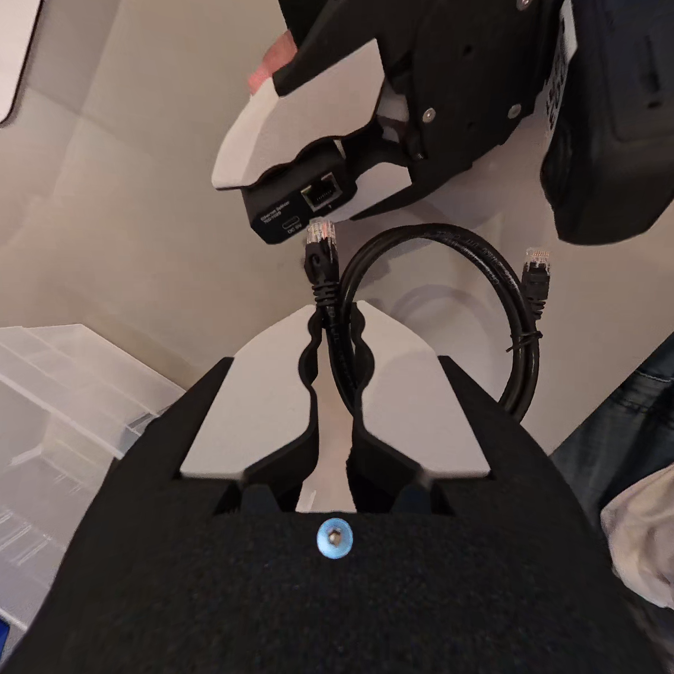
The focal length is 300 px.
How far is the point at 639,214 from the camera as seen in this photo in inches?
3.33

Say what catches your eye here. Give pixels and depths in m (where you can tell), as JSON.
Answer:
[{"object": "square metal-lined port", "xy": [325, 195], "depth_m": 0.139}, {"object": "clear plastic plug", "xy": [321, 232]}, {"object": "switch", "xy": [288, 212], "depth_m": 0.139}, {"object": "glossy black ethernet cord", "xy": [485, 266]}, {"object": "smooth pale table", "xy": [117, 212], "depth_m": 0.271}]

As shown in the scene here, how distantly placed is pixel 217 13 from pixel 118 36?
0.088 m

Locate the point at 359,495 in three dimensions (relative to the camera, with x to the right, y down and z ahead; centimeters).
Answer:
(2.2, 15.0, 29.0)

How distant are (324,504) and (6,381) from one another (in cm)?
26.6

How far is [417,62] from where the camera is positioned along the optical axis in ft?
0.364

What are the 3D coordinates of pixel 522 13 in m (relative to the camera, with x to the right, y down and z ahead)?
(0.067, -0.117, 0.104)

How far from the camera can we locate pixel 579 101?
0.084m

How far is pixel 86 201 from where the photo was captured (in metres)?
0.274

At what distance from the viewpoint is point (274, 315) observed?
26.7 centimetres

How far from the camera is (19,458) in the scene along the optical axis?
0.332 metres

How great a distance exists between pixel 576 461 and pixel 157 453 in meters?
0.405

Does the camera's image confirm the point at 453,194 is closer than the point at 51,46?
Yes

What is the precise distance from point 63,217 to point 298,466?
355mm

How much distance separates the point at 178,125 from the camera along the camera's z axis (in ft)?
0.802

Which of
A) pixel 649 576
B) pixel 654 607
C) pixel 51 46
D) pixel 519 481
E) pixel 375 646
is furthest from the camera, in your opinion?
pixel 654 607

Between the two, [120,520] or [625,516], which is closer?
[120,520]

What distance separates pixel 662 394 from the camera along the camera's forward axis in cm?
28.6
